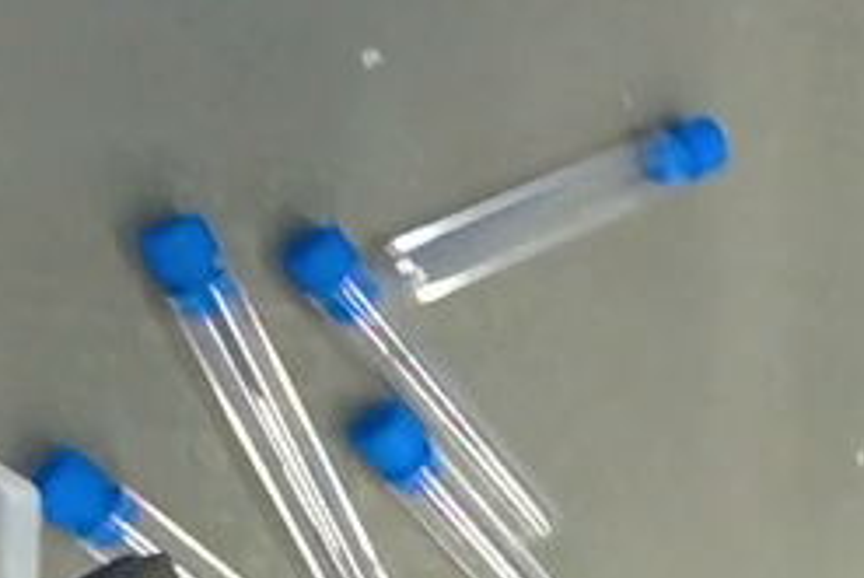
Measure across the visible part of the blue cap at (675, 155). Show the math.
Physical span: about 2.0 cm
Endpoints: (642, 166), (725, 139)
Span in pixels = sqrt((725 - 642)^2 + (166 - 139)^2) = 87 px
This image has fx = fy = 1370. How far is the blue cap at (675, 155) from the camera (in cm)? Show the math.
Distance from the camera = focal length * physical span / span in pixels = 1370 * 2.0 / 87 = 31.5 cm
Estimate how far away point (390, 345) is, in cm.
27.9
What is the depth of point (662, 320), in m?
0.32
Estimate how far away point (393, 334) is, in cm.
28.0
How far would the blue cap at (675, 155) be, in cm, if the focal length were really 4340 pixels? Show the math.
Distance from the camera = focal length * physical span / span in pixels = 4340 * 2.0 / 87 = 99.8 cm
